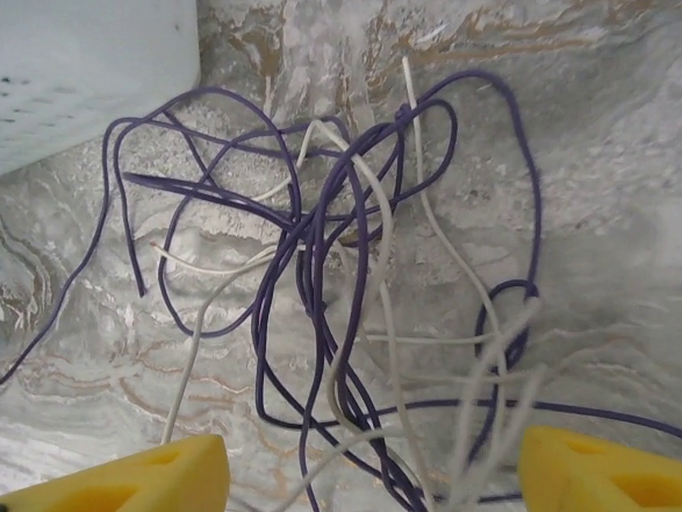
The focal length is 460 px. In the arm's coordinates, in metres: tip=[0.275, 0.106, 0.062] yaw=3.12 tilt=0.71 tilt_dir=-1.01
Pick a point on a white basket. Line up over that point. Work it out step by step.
White basket: at (80, 64)
Spot straight below the gripper: (437, 416)
Gap right in the picture ≈ -0.085 m
Gap up in the picture ≈ 0.103 m
Picture right, in the arm's axes = (cos(yaw), sin(yaw)) = (cos(3.12), sin(3.12)) = (-1.000, 0.022)
Picture up, in the arm's axes = (-sin(yaw), cos(yaw)) = (-0.022, -1.000)
Move = gap right × picture right + gap up × picture up = -0.085 × (-1.000, 0.022) + 0.103 × (-0.022, -1.000) = (0.083, -0.105) m
Goal = tip + move = (0.275, 0.106) + (0.083, -0.105) = (0.358, 0.001) m
Length of the move = √(0.083² + (-0.105)²) = 0.134 m
Lined up already (within 0.02 m)? 0.134 ≥ 0.02, so no
